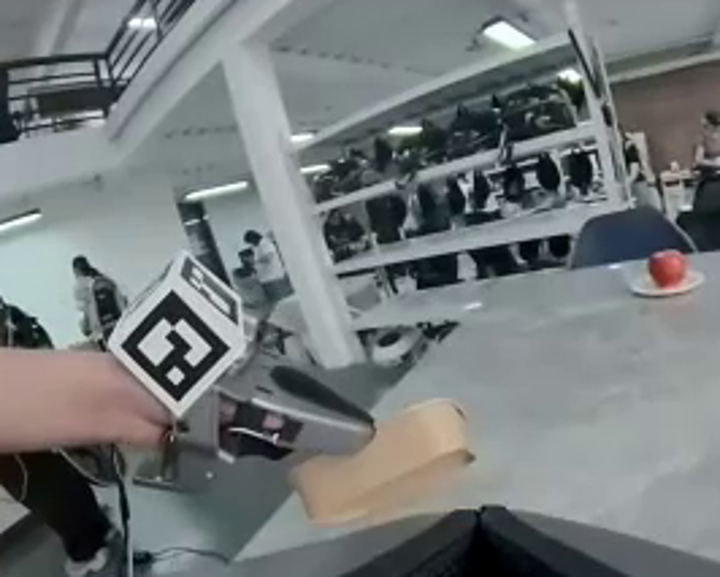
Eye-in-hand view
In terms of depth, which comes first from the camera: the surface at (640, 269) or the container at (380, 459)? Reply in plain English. The container at (380, 459), by the look of it.
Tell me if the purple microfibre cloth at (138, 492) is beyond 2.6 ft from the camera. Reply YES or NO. I can't see the purple microfibre cloth here.
